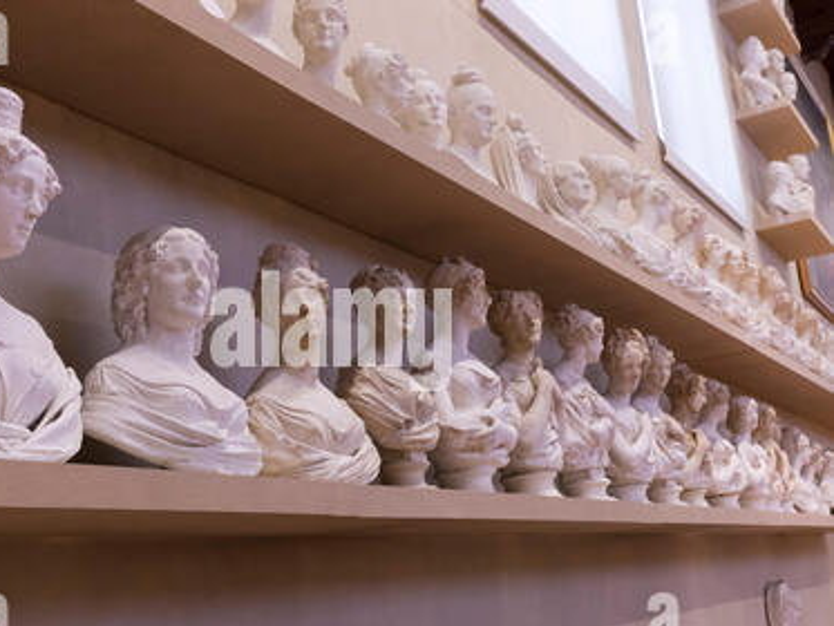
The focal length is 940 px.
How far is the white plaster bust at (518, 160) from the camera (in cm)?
221.7
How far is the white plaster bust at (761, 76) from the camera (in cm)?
492.6
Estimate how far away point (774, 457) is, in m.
3.35
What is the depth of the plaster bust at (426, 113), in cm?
180.0
